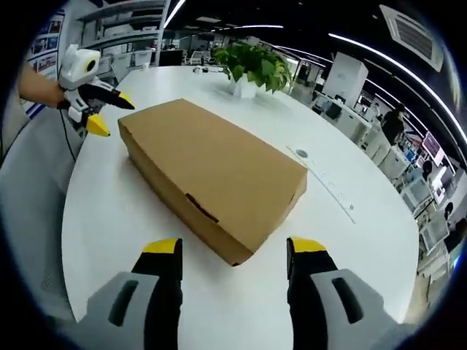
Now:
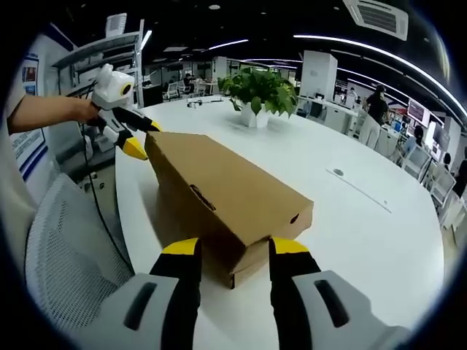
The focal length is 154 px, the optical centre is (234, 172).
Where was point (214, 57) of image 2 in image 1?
[247, 36]
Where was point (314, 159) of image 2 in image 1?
[279, 134]
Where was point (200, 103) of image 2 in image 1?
[205, 71]
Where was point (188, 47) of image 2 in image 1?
[222, 20]
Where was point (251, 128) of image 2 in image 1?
[235, 97]
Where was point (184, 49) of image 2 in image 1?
[217, 21]
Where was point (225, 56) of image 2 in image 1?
[258, 38]
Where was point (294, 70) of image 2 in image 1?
[323, 68]
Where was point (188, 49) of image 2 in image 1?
[221, 23]
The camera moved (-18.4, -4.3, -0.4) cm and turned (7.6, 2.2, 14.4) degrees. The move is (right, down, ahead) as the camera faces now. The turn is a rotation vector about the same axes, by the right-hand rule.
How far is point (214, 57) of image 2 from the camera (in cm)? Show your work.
Same point in image 1: (247, 36)
Lens distortion: too large to triangulate
Depth ≈ 541.2 cm
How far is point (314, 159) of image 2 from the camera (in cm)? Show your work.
Same point in image 1: (279, 134)
Lens distortion: too large to triangulate
Depth ≈ 49.6 cm
